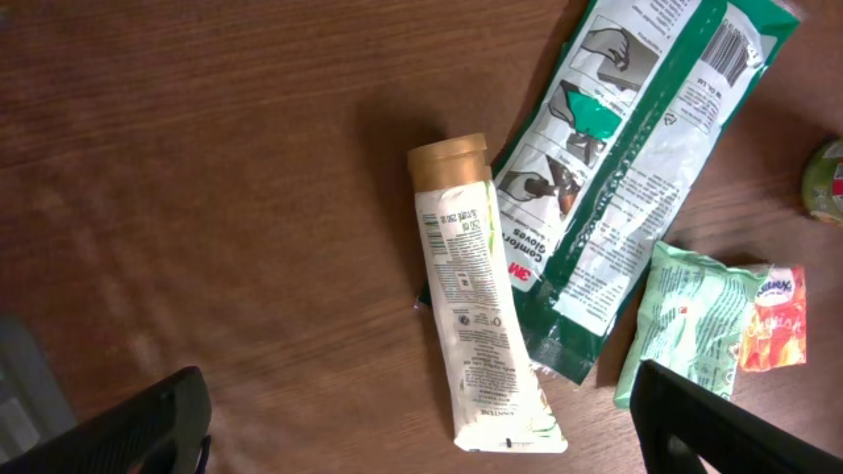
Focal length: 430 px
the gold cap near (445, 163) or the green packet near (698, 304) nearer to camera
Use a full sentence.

Of the green packet near (698, 304) and the gold cap near (445, 163), the one nearer the lens is the gold cap.

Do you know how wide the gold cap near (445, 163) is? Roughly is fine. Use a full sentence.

The gold cap near (445, 163) has a width of 25 millimetres.

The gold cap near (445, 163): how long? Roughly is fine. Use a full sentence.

The true length of the gold cap near (445, 163), not its pixel size, is 43 millimetres.

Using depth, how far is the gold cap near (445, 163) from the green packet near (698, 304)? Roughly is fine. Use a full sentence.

Taking depth into account, the gold cap near (445, 163) and the green packet near (698, 304) are 202 millimetres apart.

